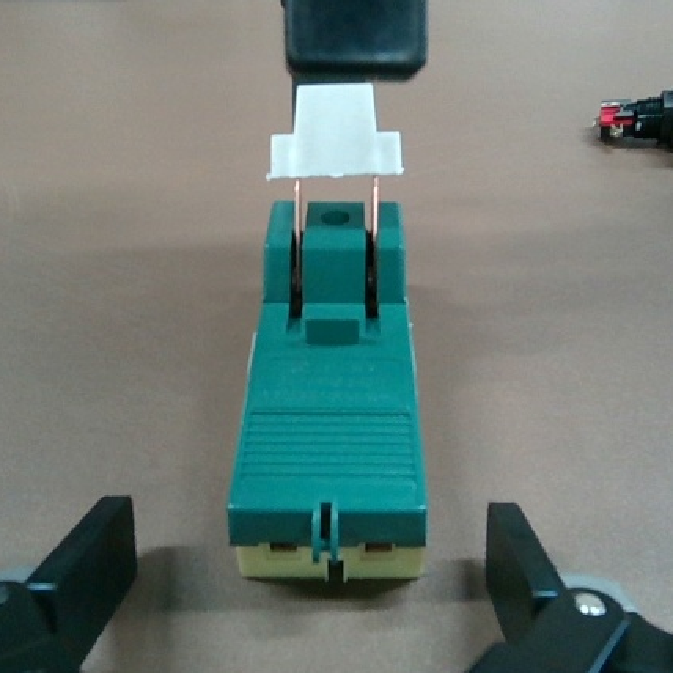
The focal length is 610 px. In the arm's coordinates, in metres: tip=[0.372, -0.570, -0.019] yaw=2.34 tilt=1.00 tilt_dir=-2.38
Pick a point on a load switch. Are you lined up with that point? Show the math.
Load switch: at (329, 426)
Spot straight below the gripper: (309, 537)
Error right in the image: about 0.006 m
Error up in the image: about 0.004 m
Image right, in the arm's axes = (cos(yaw), sin(yaw)) = (cos(2.34), sin(2.34)) = (-0.696, 0.718)
Image up, in the arm's axes = (-sin(yaw), cos(yaw)) = (-0.718, -0.696)
Move = error right * image right + error up * image up = 0.006 * (-0.696, 0.718) + 0.004 * (-0.718, -0.696) = (-0.007, 0.002) m
Goal = tip + move = (0.372, -0.570) + (-0.007, 0.002) = (0.365, -0.568) m
Distance to move = sqrt((-0.007)^2 + 0.002^2) = 0.007 m
Lined up (within 0.02 m)? 0.007 < 0.02, so yes
